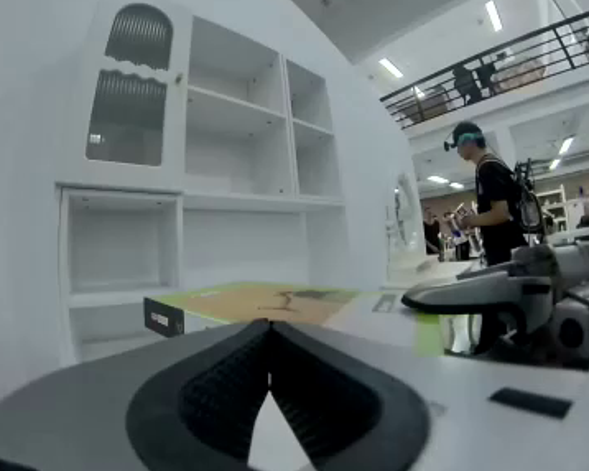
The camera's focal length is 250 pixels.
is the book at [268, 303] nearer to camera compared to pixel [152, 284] yes
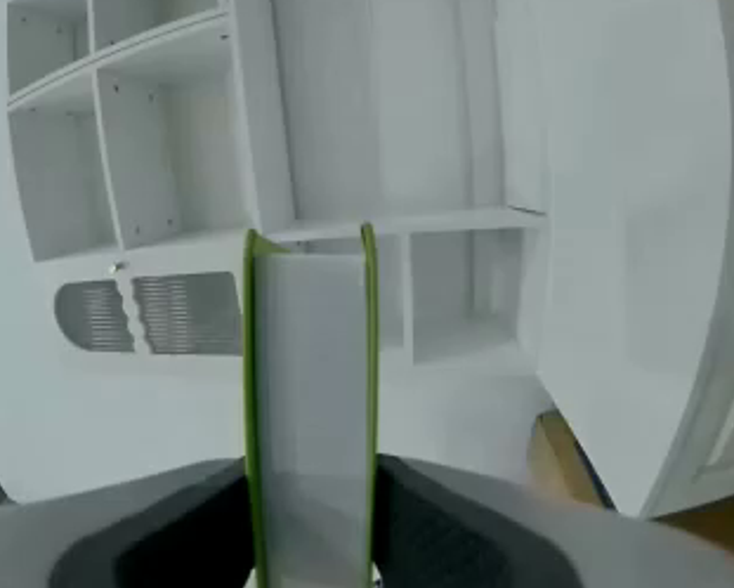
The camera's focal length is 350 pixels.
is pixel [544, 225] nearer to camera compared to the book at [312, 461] no
